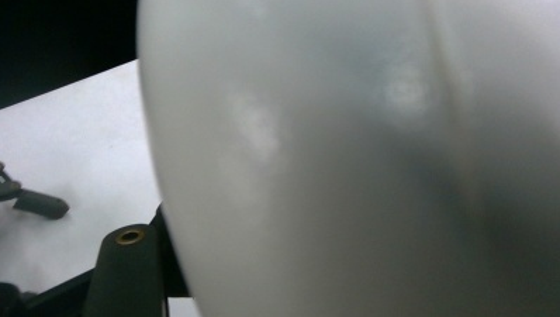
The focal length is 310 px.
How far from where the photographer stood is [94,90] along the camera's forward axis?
42.6 centimetres

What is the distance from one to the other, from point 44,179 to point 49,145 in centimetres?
5.2

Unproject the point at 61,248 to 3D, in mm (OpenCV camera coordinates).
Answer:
(-204, 84, 279)

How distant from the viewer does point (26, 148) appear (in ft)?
1.156

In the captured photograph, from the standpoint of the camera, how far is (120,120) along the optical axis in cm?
39.2

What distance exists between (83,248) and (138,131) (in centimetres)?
15.5

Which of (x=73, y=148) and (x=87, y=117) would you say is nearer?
(x=73, y=148)

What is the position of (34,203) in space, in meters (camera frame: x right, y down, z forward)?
(-0.226, 0.041, 0.275)

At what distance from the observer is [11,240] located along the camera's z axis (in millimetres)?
282

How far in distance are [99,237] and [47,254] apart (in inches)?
1.76

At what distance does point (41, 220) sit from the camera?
0.973ft

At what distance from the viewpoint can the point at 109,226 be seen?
11.69 inches

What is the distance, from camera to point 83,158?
34.9 cm

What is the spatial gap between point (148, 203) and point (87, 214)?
2.31 inches

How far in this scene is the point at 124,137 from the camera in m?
0.374
